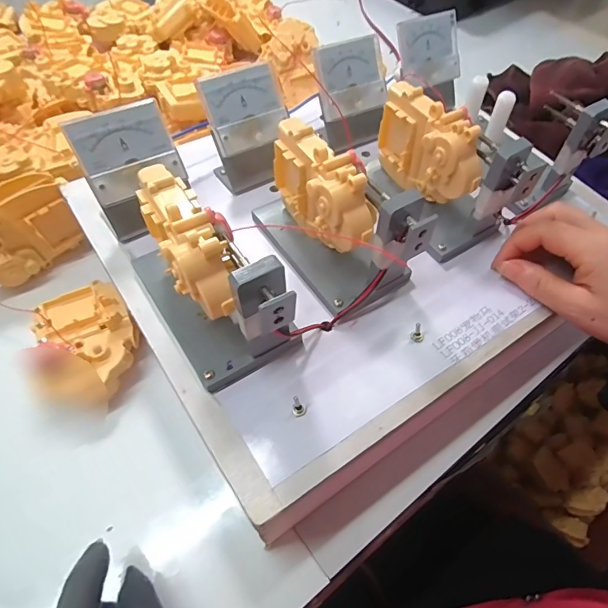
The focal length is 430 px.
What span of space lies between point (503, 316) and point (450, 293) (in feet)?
0.139

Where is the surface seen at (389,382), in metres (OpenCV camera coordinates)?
(0.058, 0.053, 0.274)

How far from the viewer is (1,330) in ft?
1.249

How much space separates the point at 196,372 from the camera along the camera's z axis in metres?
0.273

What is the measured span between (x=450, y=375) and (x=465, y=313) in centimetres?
5.3

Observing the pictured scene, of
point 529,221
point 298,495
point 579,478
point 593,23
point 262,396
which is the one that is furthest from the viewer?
point 593,23

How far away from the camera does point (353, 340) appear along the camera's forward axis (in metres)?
0.292

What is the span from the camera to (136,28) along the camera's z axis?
629 millimetres

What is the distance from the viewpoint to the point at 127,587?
246 millimetres

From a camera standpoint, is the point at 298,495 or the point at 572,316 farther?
the point at 572,316

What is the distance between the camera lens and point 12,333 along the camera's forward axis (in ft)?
1.249

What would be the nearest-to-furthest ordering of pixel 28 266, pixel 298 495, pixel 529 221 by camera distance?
1. pixel 298 495
2. pixel 529 221
3. pixel 28 266

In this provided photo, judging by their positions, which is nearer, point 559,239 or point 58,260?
point 559,239

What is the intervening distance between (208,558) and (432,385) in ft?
0.612

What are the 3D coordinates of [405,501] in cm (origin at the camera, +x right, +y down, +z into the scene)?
(7.7, 15.0, 30.4)

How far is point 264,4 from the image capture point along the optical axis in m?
0.671

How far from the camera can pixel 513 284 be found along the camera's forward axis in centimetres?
31.2

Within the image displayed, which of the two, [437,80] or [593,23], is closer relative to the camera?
[437,80]

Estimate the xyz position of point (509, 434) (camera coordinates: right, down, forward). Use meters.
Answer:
(0.477, 0.304, 0.915)

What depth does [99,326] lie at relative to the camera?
0.346 meters

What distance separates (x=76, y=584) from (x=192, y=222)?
202 millimetres

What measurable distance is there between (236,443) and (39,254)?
0.882 ft

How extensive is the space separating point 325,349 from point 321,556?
13.9 centimetres
